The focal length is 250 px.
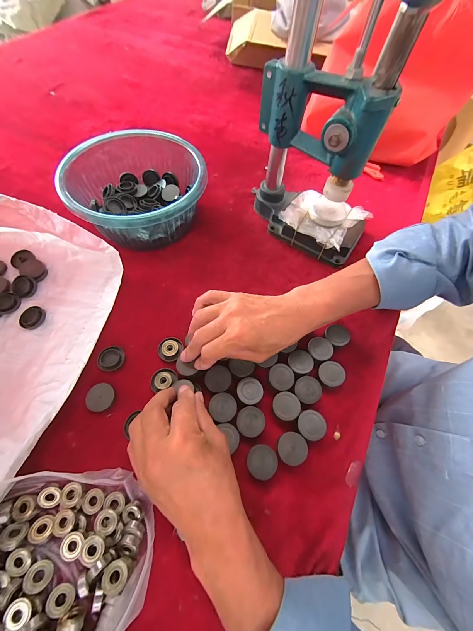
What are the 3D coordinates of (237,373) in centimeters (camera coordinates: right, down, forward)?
(0.2, 7.2, 30.9)

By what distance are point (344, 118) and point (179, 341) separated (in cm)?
33.5

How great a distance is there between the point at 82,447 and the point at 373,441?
15.69 inches

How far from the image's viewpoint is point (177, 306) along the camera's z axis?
0.37m

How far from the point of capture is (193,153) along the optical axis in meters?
0.40

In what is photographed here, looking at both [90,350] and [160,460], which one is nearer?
[160,460]

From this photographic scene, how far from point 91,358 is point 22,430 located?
0.10m

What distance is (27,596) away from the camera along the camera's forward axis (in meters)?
0.21

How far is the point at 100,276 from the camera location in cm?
37.8

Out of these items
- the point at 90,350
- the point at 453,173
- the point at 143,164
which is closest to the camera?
the point at 90,350

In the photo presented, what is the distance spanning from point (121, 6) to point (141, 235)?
3.950 ft

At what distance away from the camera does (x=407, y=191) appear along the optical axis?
1.693 ft

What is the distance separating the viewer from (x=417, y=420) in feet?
1.02

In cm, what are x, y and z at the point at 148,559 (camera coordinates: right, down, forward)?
(-7.8, 21.5, 21.8)

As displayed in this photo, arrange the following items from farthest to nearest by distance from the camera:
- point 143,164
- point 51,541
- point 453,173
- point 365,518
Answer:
point 453,173 > point 143,164 > point 365,518 > point 51,541

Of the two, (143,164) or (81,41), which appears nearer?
(143,164)

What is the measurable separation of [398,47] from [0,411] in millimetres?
554

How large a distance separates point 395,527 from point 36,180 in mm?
824

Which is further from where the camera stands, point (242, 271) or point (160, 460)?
point (242, 271)

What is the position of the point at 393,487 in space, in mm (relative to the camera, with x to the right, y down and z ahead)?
(220, 240, 344)

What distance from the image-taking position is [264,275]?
0.41 meters

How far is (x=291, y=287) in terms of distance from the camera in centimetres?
39.9

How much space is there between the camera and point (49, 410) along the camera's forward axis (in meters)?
0.27
